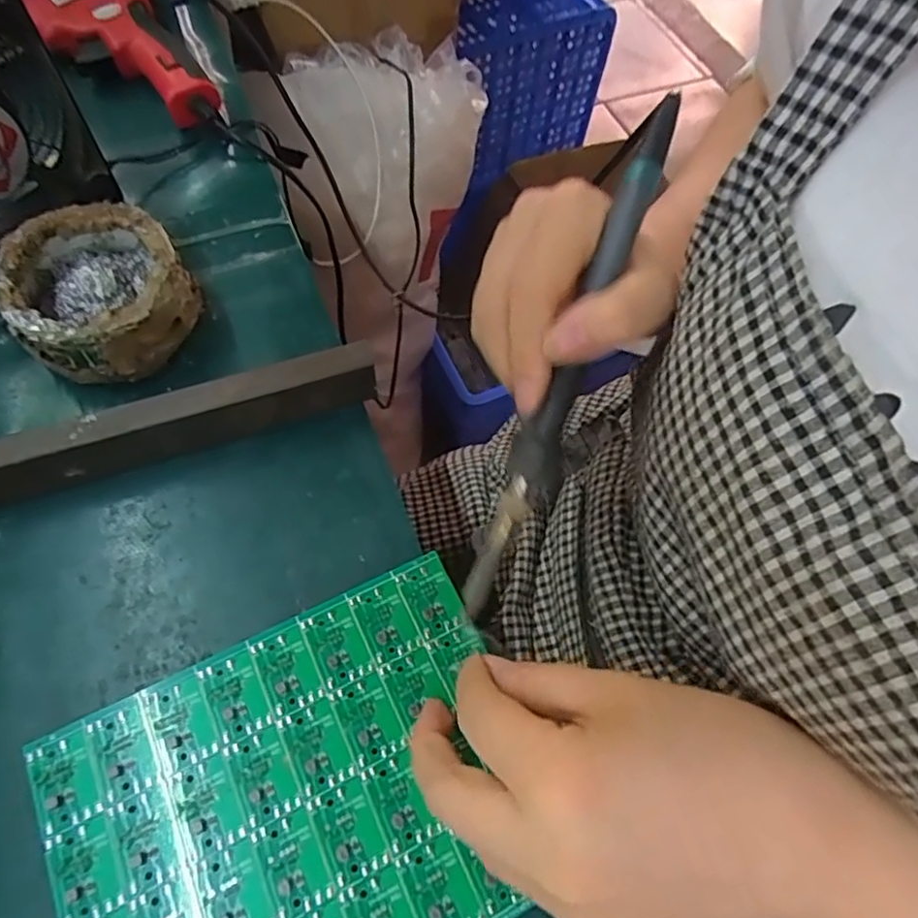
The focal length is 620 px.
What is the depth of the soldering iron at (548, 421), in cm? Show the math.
Edge pixels: (659, 104), (480, 621)
True span across the line of sight: about 19.9 cm
Apparent span = sqrt((659 - 480)^2 + (621 - 104)^2) = 547 px
Distance = focal length * true span / apparent span = 620 * 19.9 / 547 = 22.6 cm
